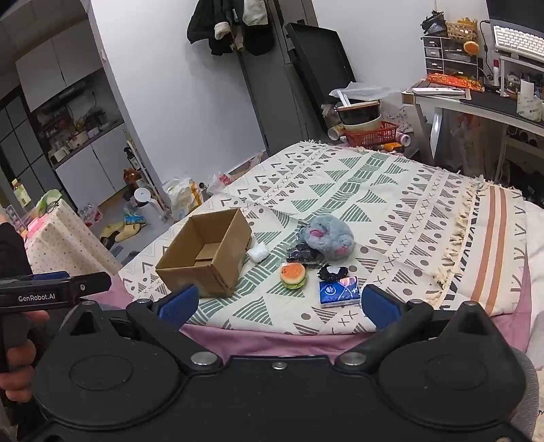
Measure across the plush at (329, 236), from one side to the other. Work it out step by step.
True size ≈ 7.7 cm
Edges: (319, 251), (342, 221)
Size in pixels = √((342 - 319)² + (251 - 221)²) = 38 px
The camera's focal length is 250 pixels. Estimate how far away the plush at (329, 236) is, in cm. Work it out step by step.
Depth = focal length × true size / size in pixels = 250 × 7.7 / 38 = 50.7 cm
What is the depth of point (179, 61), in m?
1.34
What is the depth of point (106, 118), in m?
2.22
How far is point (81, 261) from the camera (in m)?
0.73
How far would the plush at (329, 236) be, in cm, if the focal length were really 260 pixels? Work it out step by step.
Depth = focal length × true size / size in pixels = 260 × 7.7 / 38 = 52.7 cm
